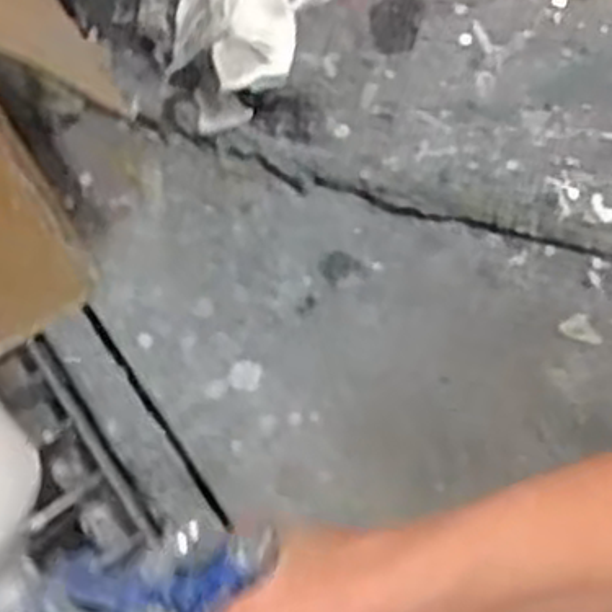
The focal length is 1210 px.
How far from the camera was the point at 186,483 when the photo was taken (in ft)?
2.54

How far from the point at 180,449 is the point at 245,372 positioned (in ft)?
0.20

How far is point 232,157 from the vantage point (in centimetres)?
85.4

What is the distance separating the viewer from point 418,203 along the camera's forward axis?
0.82m

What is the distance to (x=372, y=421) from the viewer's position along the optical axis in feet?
2.56

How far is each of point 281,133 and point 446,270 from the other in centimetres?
15.9

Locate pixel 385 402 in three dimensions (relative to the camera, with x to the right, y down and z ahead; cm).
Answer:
(5.2, 6.1, 78.5)

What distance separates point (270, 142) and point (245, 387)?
0.18 metres

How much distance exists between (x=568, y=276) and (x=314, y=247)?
174 mm

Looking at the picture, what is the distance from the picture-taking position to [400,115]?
2.843ft

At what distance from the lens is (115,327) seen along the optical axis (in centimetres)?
80.9

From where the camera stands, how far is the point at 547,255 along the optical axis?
808 mm

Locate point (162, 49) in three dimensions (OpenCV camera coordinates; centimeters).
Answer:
(-10.6, -18.9, 88.3)

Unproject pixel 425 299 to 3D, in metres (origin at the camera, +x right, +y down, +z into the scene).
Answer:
(0.080, -0.005, 0.810)

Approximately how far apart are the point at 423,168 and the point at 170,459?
26.3 cm

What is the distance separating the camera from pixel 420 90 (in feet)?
2.86

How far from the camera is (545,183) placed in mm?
835
